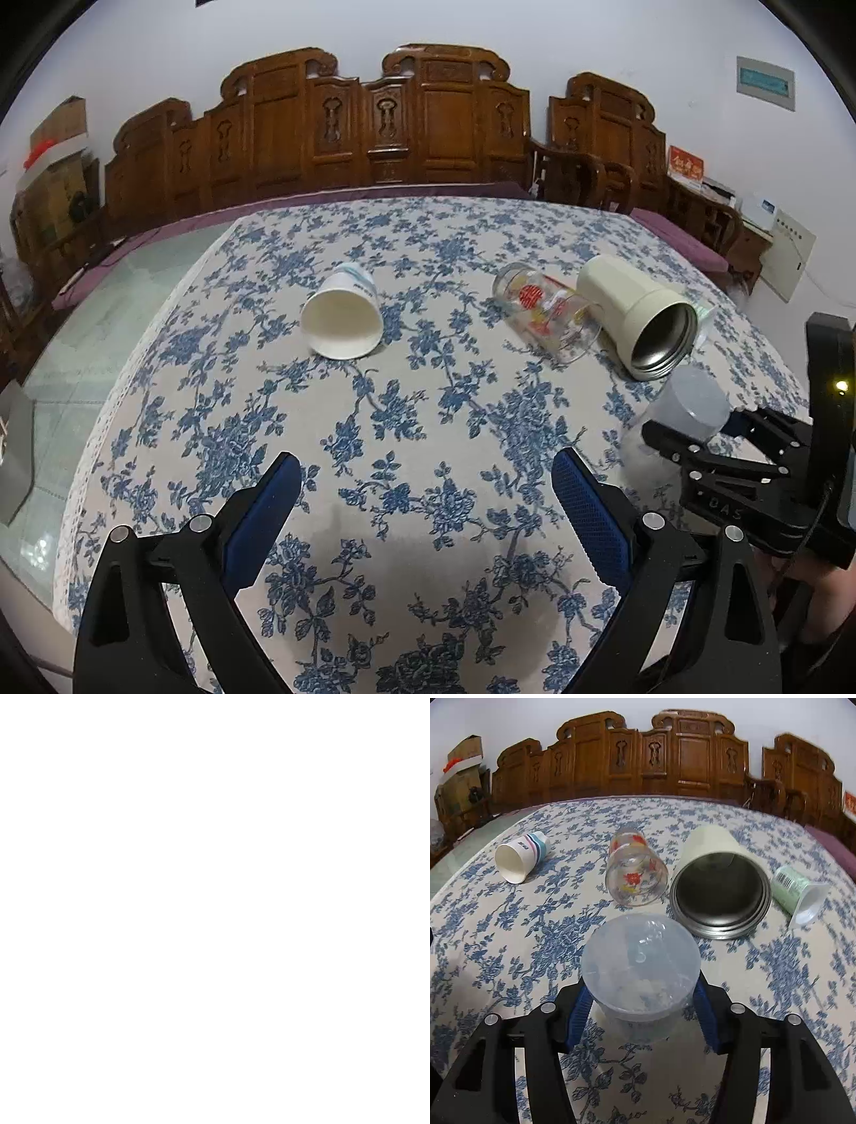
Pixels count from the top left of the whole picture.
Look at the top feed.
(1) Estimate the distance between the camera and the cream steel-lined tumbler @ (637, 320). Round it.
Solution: The cream steel-lined tumbler @ (637, 320) lies at roughly 0.24 metres from the camera.
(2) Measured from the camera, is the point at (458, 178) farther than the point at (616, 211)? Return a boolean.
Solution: true
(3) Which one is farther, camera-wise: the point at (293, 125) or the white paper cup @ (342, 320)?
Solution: Of the point at (293, 125) and the white paper cup @ (342, 320), the more distant from the viewpoint is the point at (293, 125).
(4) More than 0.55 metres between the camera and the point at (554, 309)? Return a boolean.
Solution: false
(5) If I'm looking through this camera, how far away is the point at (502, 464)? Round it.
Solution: From where the picture was taken, the point at (502, 464) is about 0.22 metres away.
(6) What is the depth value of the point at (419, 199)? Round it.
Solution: Relative to the camera, the point at (419, 199) sits at a depth of 0.64 metres.
